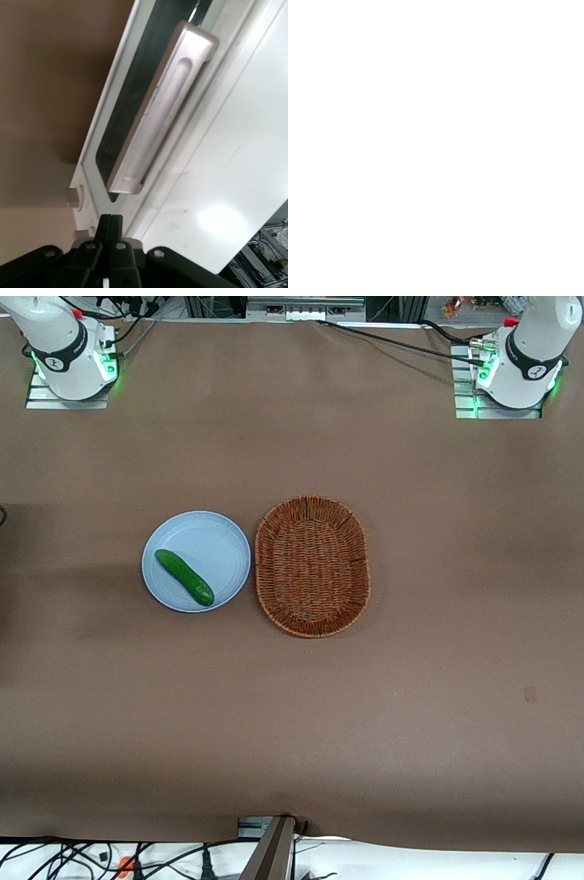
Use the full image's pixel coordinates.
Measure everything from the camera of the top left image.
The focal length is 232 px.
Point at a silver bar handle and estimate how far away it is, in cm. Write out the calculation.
Pixel: (162, 114)
Opposite edges: (118, 193), (201, 28)
Span in the image = √((201 − 118)² + (193 − 28)²) = 185 px
Real span ≈ 13.3 cm
Depth = focal length × real span ÷ span in the image = 232 × 13.3 ÷ 185 = 16.7 cm
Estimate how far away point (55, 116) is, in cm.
33.4
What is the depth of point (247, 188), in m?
0.23
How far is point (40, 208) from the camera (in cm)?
42.4
